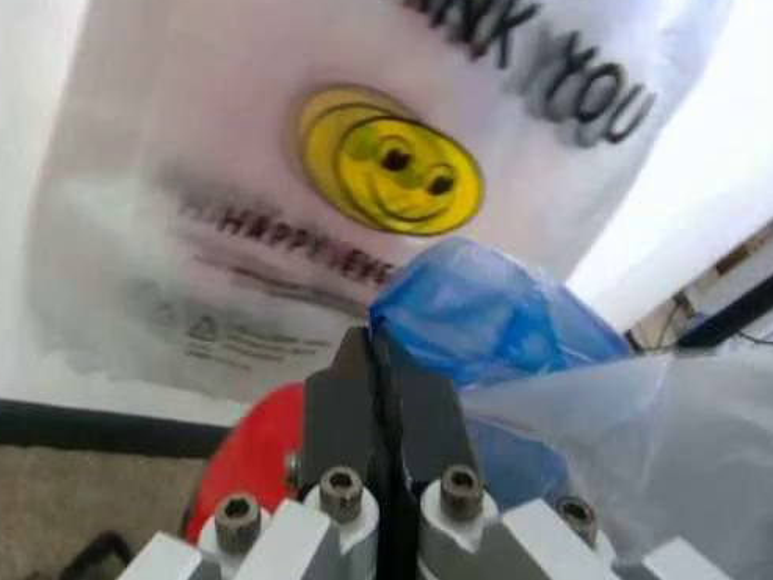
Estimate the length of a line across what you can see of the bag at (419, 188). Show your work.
Physical span ≈ 37.2 cm
Edge pixels: (39, 188), (626, 188)
Apparent span = 626 - 39 = 587 px
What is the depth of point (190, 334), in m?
0.34
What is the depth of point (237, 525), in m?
0.09
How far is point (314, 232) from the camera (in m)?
0.33
